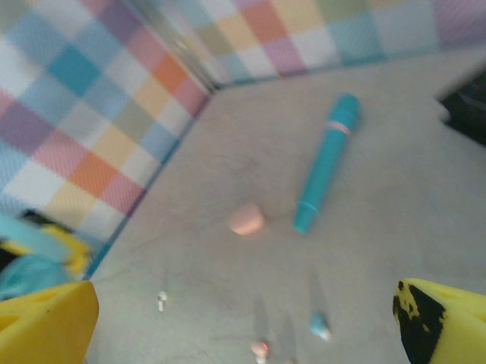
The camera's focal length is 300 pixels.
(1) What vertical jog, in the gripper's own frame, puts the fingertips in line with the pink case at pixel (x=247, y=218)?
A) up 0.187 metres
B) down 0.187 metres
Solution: B
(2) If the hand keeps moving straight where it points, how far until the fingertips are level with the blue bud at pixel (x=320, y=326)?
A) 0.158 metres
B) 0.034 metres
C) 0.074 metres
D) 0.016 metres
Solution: A
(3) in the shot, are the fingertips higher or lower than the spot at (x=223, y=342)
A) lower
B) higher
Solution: B
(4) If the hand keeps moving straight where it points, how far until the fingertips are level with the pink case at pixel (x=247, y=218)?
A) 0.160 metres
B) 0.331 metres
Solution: B
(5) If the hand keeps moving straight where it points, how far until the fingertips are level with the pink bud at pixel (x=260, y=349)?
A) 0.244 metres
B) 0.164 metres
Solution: B
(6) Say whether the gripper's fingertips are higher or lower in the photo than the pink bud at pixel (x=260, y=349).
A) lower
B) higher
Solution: B
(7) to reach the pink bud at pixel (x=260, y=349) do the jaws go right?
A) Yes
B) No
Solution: A
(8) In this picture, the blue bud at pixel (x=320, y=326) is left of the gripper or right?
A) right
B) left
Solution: A
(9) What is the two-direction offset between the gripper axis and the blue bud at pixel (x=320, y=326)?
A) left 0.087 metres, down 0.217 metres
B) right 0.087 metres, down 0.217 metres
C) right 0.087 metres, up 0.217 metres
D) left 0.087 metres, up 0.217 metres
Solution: B
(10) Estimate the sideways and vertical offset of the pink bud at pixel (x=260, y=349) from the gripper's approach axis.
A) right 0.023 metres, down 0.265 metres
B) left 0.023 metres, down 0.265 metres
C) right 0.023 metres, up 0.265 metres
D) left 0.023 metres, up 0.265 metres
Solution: A
